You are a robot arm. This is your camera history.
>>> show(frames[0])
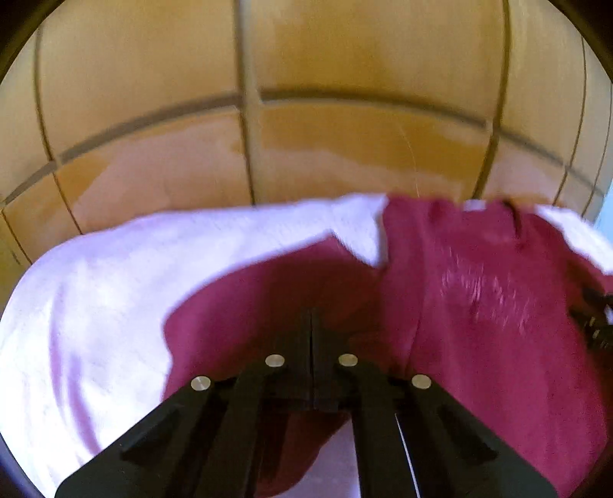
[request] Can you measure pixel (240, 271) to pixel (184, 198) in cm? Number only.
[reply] 20.6
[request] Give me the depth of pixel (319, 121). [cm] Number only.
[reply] 25.8
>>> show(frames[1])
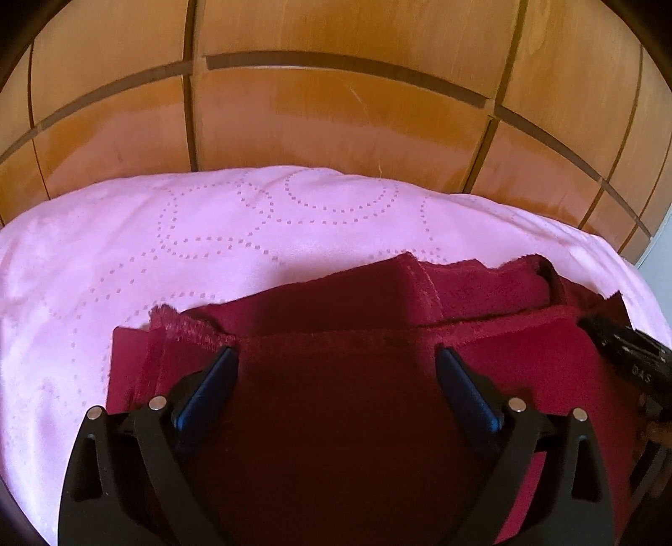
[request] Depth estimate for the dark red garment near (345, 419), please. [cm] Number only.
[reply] 10.3
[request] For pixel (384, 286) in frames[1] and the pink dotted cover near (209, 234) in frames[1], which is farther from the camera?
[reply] pink dotted cover near (209, 234) in frames[1]
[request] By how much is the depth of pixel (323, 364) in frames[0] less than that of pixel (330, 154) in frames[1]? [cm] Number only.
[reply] 20.2
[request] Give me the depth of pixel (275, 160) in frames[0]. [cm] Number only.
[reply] 29.2
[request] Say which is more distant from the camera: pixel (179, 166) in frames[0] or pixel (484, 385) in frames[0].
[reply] pixel (179, 166) in frames[0]
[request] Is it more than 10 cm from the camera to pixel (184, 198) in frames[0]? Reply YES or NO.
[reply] YES
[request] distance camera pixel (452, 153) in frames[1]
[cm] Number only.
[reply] 28.1
